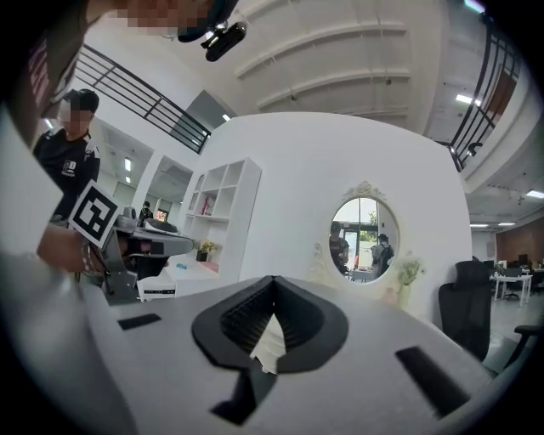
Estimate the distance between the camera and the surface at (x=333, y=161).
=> 101.1 centimetres
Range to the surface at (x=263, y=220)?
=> 118.8 centimetres
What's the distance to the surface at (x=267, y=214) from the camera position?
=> 119.1 centimetres
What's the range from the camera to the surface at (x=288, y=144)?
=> 135.5 centimetres
